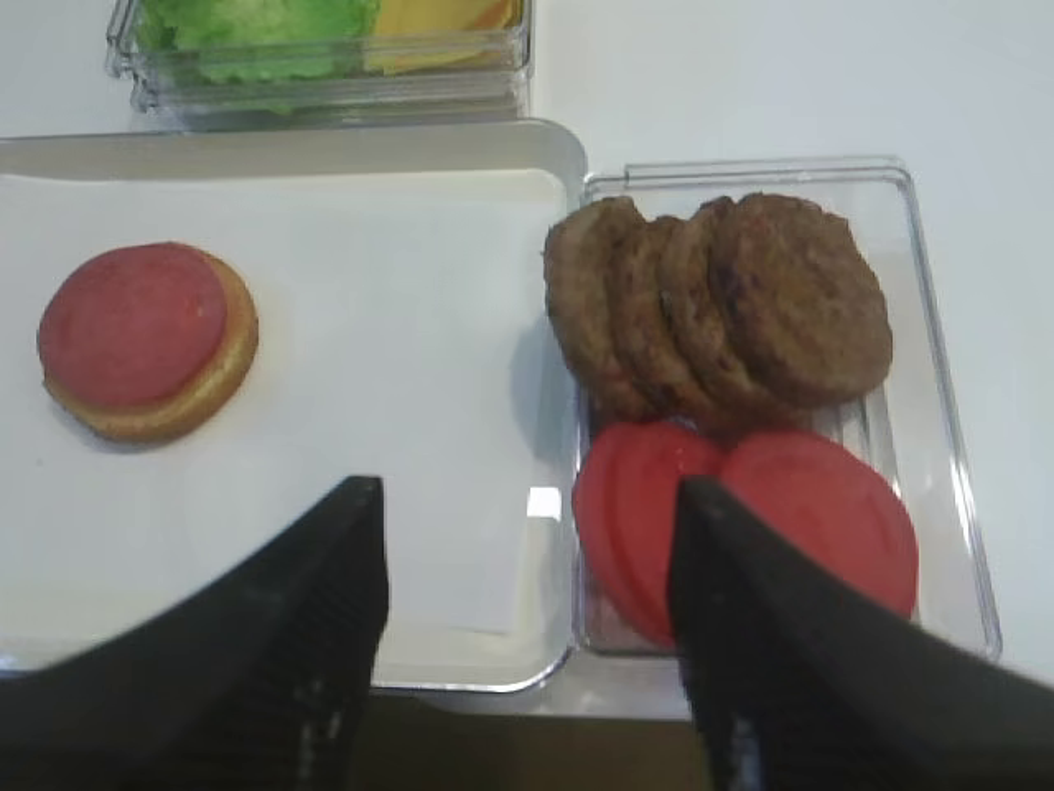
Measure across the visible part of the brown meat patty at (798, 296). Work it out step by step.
True size ≈ 8.6 cm
Endpoints: (755, 195), (843, 401)
Apparent size = sqrt((843 - 755)^2 + (401 - 195)^2) = 224 px
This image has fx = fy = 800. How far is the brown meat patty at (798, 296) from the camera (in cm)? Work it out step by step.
Distance = focal length * true size / apparent size = 800 * 8.6 / 224 = 30.7 cm
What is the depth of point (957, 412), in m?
0.331
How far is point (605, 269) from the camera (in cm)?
30.6
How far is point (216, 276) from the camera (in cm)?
36.7
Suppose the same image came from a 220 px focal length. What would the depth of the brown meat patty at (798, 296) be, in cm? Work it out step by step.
Distance = focal length * true size / apparent size = 220 * 8.6 / 224 = 8.4 cm
